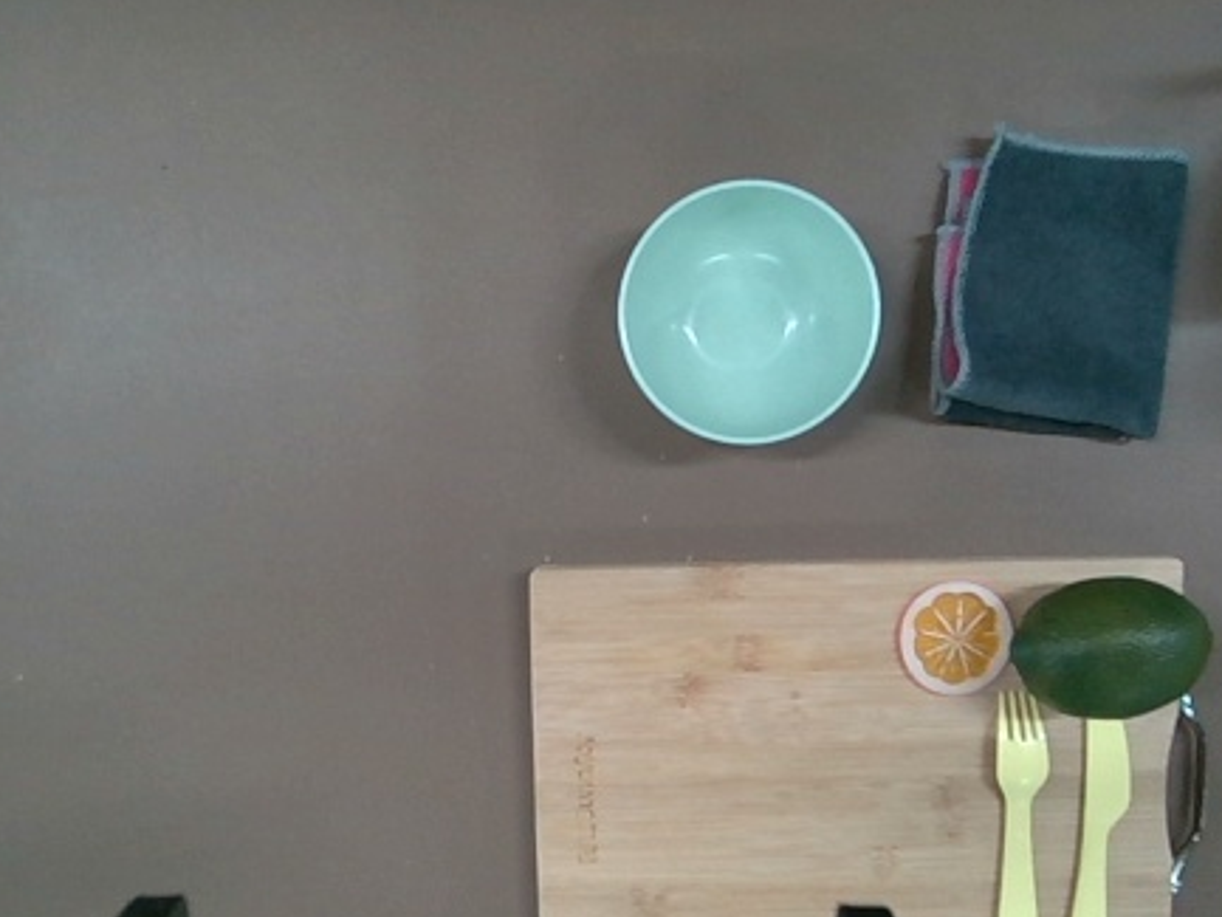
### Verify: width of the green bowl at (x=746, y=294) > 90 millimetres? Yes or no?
Yes

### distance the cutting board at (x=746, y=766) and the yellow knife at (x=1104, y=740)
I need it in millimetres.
Looks like 181 millimetres.

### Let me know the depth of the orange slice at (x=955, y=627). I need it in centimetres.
The orange slice at (x=955, y=627) sits about 54.6 centimetres away.

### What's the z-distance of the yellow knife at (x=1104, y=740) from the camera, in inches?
Depth: 21.6 inches.

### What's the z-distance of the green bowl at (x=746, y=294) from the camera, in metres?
0.538 metres.

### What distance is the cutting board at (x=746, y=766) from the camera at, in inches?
Roughly 22.1 inches.

